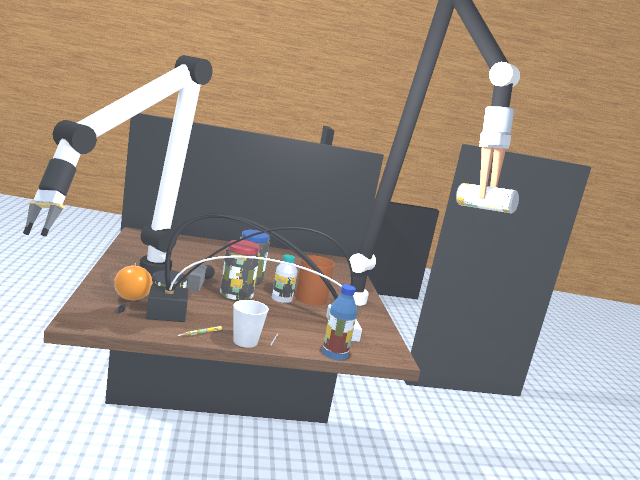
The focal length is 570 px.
In this image, the depth of the jar at pixel (240, 271) is roughly 4.6 feet.
In this image, the depth of the bottle at pixel (284, 280) is roughly 4.8 feet.
In this image, the depth of the block at pixel (196, 278) is roughly 4.7 feet.
In this image, the depth of the point at (144, 197) is roughly 6.0 feet.
In this image, the depth of the point at (466, 16) is roughly 4.3 feet.
